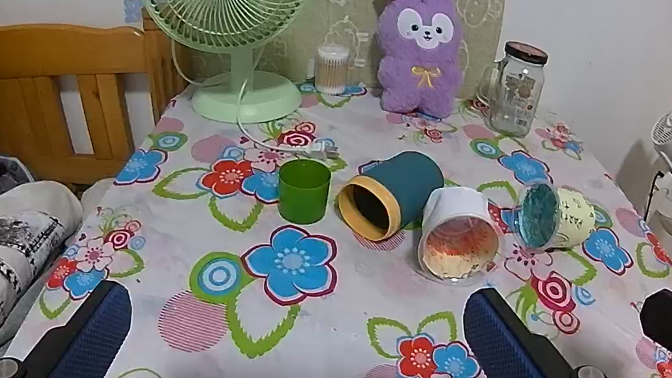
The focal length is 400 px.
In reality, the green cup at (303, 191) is 5 cm wide.
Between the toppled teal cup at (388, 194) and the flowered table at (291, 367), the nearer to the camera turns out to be the flowered table.
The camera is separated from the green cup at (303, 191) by 38 cm.
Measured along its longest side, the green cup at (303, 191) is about 7 cm.
